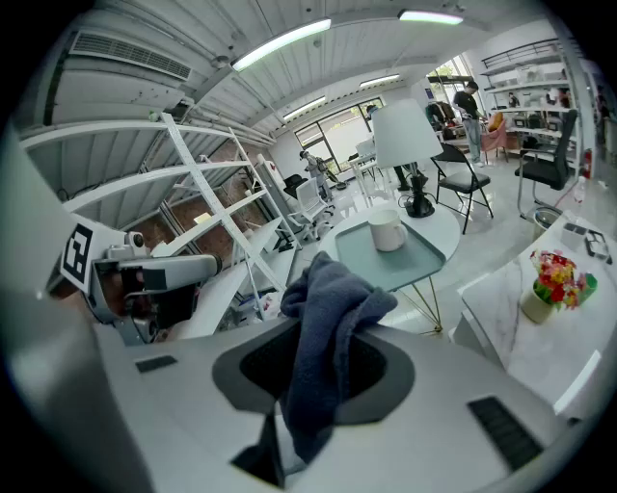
**Question:** Say which is nearer to the lens: the spot at 442,290 or the dark blue cloth at 323,309.
A) the dark blue cloth at 323,309
B) the spot at 442,290
**Answer:** A

**Question:** How far away from the viewer does the spot at 362,206 sit?
A) 256 cm
B) 182 cm
**Answer:** A

**Question:** The spot at 358,248 vs the spot at 222,157, which is nearer the lens?
A) the spot at 222,157
B) the spot at 358,248
**Answer:** B

